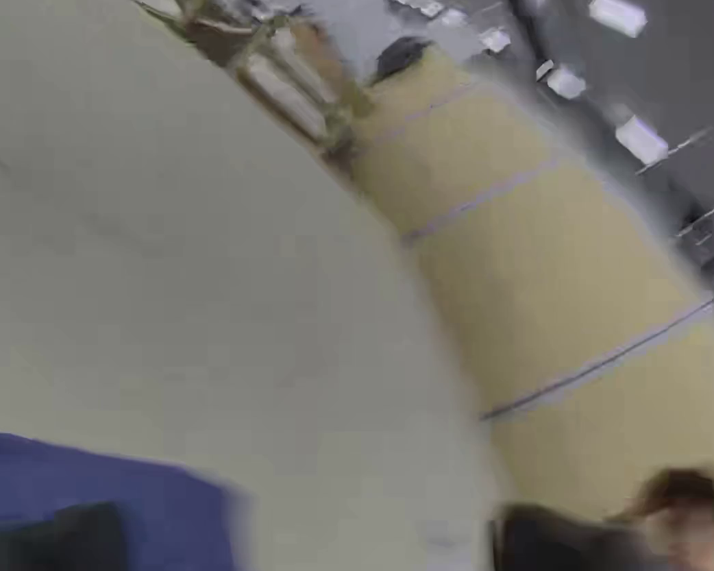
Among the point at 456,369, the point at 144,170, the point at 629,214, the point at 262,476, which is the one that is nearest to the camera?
the point at 262,476

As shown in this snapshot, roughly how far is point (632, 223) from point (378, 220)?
1.091 m

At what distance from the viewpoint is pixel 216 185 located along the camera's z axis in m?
0.570

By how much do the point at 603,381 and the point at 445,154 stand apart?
1531mm

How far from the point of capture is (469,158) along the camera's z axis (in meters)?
2.093

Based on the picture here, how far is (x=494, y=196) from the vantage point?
186.5 cm

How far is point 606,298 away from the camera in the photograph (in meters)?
1.325

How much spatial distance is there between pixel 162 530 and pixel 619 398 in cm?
141.3

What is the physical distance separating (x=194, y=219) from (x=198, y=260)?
0.225 feet

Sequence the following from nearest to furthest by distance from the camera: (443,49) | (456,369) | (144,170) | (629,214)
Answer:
(144,170), (456,369), (629,214), (443,49)

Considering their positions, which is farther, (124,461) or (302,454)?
(302,454)

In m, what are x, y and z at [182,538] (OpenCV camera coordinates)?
(-0.129, 0.191, 0.233)

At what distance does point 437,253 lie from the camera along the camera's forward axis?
1887mm

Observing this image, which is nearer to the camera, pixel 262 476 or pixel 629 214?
pixel 262 476

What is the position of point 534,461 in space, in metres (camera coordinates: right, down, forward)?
(0.642, 0.600, 1.199)

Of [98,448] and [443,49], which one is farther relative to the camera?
[443,49]

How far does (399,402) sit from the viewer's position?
683mm

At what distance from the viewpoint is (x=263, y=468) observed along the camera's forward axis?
1.143 ft

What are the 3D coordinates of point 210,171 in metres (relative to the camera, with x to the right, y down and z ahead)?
(-0.228, -0.185, 0.575)

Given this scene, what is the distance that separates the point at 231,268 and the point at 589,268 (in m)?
1.448

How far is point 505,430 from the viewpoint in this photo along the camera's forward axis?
131.0cm

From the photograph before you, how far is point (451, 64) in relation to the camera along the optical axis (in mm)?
2693

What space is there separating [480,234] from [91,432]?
5.894 ft
